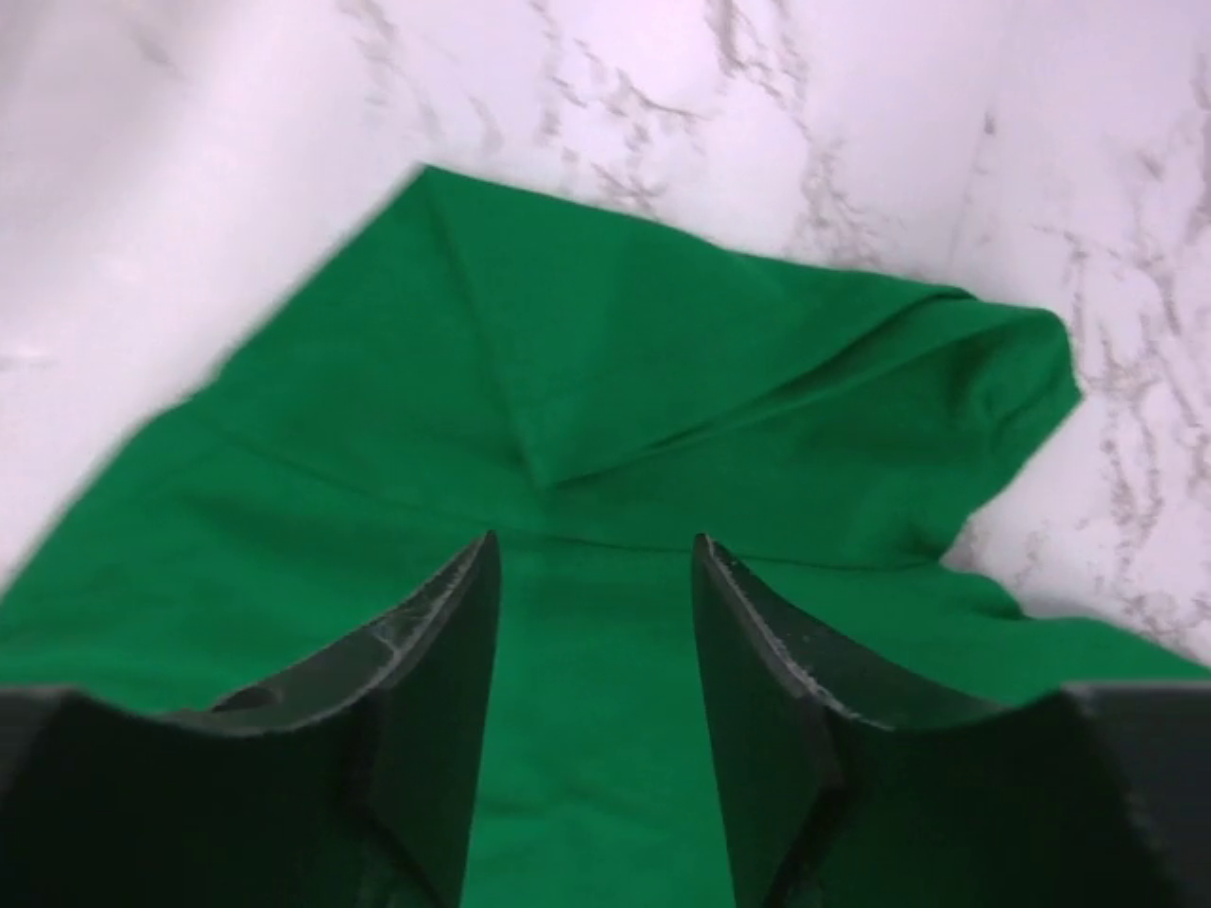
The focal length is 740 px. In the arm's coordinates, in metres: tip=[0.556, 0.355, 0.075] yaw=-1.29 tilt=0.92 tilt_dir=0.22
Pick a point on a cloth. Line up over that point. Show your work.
Cloth: pixel (581, 383)
Going straight down, the gripper lands at: (579, 543)
Gap right in the image ≈ 0.001 m
Gap up in the image ≈ 0.042 m
Image right, in the arm's axes = (cos(yaw), sin(yaw)) = (cos(-1.29), sin(-1.29)) = (0.277, -0.961)
Image up, in the arm's axes = (-sin(yaw), cos(yaw)) = (0.961, 0.277)
Move = gap right × image right + gap up × image up = 0.001 × (0.277, -0.961) + 0.042 × (0.961, 0.277) = (0.041, 0.011) m
Goal = tip + move = (0.556, 0.355) + (0.041, 0.011) = (0.597, 0.366) m
Length of the move = √(0.041² + 0.011²) = 0.042 m
Lined up to begin with (within 0.02 m)? 0.042 ≥ 0.02, so no
